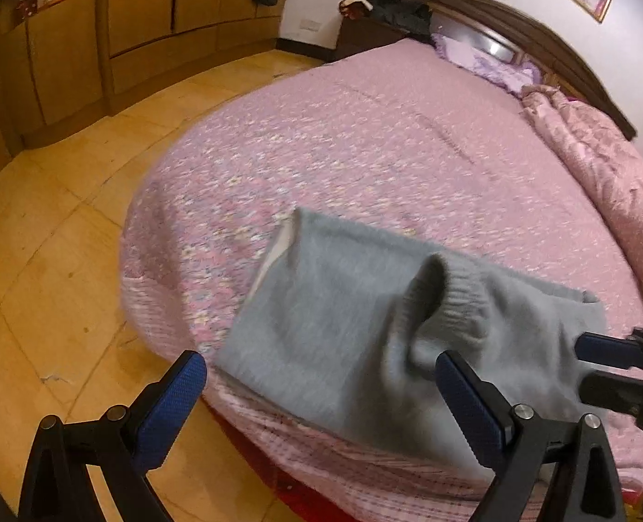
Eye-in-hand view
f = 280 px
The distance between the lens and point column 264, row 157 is 0.24 metres.
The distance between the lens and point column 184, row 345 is 0.27 metres.
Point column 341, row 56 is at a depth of 1.55 metres.
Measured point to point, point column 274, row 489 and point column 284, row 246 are 0.23 metres apart.
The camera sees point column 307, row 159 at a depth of 0.25 metres.
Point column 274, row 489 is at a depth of 0.21 metres.
